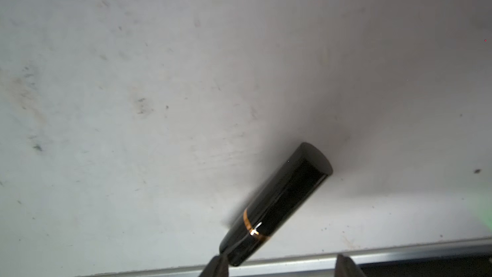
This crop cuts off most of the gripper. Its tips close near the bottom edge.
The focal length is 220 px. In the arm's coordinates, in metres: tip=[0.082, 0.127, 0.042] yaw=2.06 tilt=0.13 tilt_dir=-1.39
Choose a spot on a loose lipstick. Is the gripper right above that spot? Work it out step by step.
Loose lipstick: pixel (276, 202)
Where the gripper would land: (284, 231)
Gap right in the image ≈ -0.005 m
Gap up in the image ≈ 0.015 m
Image right, in the arm's axes = (cos(yaw), sin(yaw)) = (cos(2.06), sin(2.06)) = (-0.470, 0.883)
Image up, in the arm's axes = (-sin(yaw), cos(yaw)) = (-0.883, -0.470)
Move = gap right * image right + gap up * image up = -0.005 * (-0.470, 0.883) + 0.015 * (-0.883, -0.470) = (-0.011, -0.011) m
Target = tip + move = (0.082, 0.127) + (-0.011, -0.011) = (0.071, 0.116) m
Distance to move = sqrt((-0.011)^2 + (-0.011)^2) = 0.016 m
Lined up (within 0.02 m)? 0.016 < 0.02, so yes
